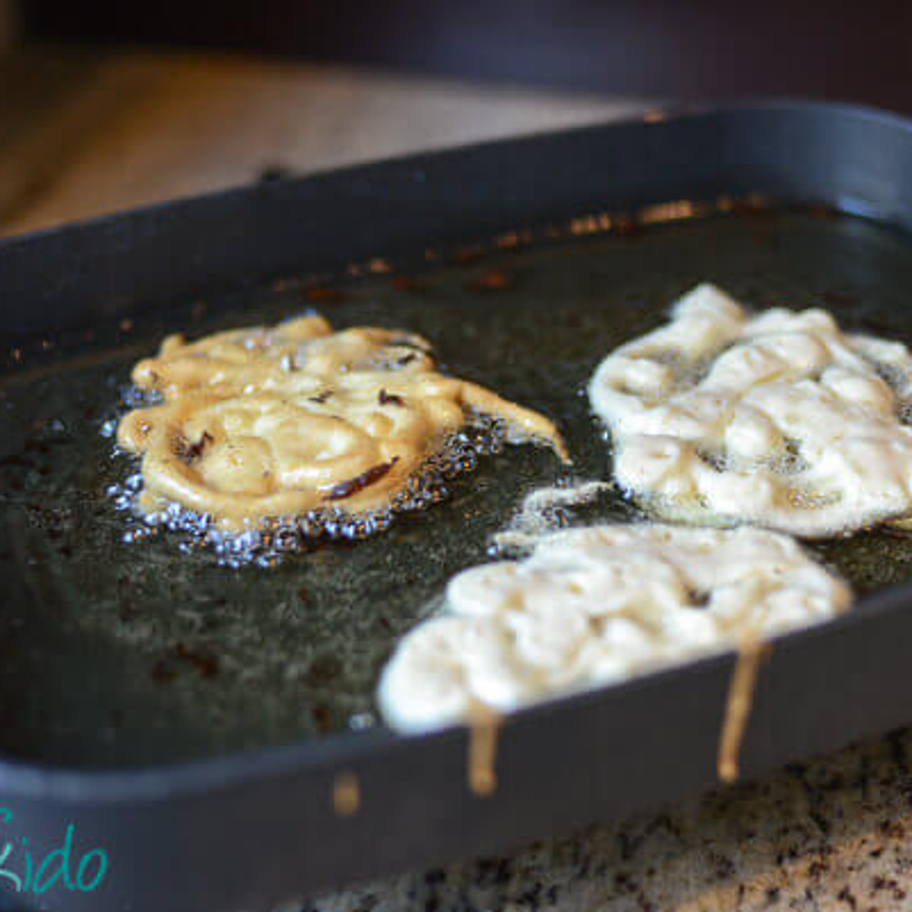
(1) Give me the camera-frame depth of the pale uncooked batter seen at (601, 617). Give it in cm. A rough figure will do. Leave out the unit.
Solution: 46
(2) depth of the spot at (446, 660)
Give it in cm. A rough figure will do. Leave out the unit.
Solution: 45
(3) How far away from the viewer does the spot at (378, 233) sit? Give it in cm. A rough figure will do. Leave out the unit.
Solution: 61
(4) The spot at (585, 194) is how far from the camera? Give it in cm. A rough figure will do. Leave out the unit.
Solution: 63
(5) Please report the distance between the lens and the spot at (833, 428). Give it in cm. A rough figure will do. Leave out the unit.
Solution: 52
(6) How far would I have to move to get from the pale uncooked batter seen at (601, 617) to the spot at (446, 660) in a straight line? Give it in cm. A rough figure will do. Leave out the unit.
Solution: 4
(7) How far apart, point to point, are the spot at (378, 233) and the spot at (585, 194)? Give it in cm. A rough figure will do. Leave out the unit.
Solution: 7
